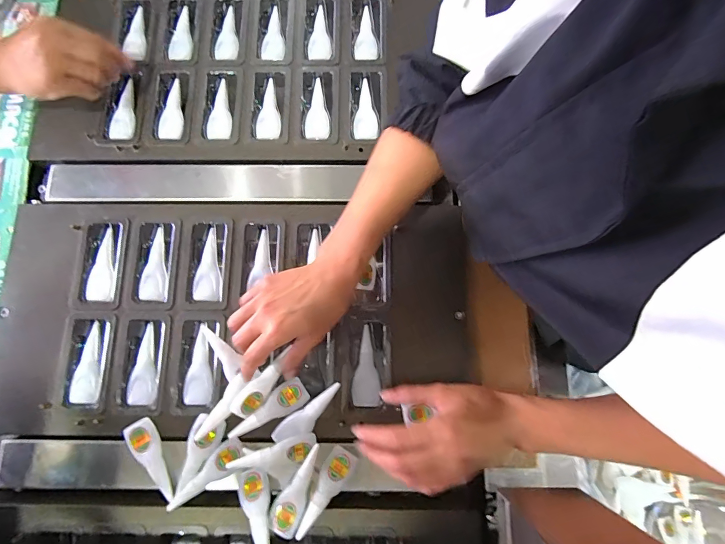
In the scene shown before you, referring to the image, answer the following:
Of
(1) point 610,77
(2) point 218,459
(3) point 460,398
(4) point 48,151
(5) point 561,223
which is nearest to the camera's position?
(1) point 610,77

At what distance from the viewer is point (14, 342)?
1.392 ft

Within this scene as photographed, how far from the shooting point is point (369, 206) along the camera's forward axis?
0.36 meters

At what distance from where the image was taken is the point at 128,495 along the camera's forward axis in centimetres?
38.8

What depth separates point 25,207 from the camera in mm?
462

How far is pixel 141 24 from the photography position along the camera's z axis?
1.646 ft

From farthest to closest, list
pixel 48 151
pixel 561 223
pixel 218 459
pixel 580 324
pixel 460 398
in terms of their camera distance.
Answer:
pixel 48 151
pixel 218 459
pixel 460 398
pixel 580 324
pixel 561 223

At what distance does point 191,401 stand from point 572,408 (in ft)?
1.24

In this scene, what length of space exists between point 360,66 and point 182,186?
0.888ft

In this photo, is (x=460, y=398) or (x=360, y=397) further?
(x=360, y=397)

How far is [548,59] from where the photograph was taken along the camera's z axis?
17.4 cm

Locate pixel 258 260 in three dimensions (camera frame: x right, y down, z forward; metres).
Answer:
(-0.122, -0.013, 0.445)

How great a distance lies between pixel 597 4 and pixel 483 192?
108mm

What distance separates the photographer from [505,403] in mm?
350

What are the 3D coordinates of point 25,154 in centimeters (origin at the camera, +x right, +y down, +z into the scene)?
(-42.6, -14.8, 48.2)

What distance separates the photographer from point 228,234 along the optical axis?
0.45m

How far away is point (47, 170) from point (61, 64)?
0.14 metres

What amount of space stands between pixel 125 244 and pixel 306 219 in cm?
21.4

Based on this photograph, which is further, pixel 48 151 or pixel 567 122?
pixel 48 151

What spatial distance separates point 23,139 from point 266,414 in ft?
1.53

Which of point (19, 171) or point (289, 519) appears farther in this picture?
point (19, 171)

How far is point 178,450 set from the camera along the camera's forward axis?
0.40 meters

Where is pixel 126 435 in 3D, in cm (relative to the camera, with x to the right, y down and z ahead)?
(-24.3, 16.8, 39.1)
